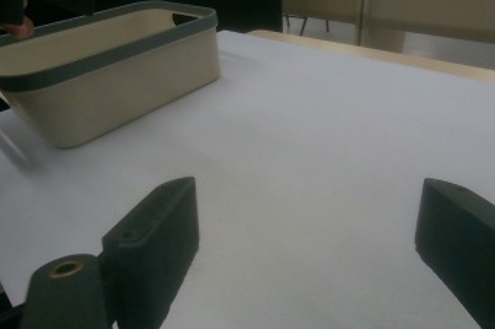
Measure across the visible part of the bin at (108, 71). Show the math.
Real size: about 24.9 cm
Edge pixels: (4, 99), (217, 47)
Size in the image = sqrt((217 - 4)^2 + (99 - 47)^2) = 219 px
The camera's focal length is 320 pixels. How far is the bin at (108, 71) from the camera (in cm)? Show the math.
Distance from the camera = focal length * real size / size in the image = 320 * 24.9 / 219 = 36.4 cm
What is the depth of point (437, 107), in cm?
36.5
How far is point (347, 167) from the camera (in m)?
0.30
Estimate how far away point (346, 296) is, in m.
0.20
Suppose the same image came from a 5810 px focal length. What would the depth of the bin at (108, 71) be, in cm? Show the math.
Distance from the camera = focal length * real size / size in the image = 5810 * 24.9 / 219 = 660.6 cm
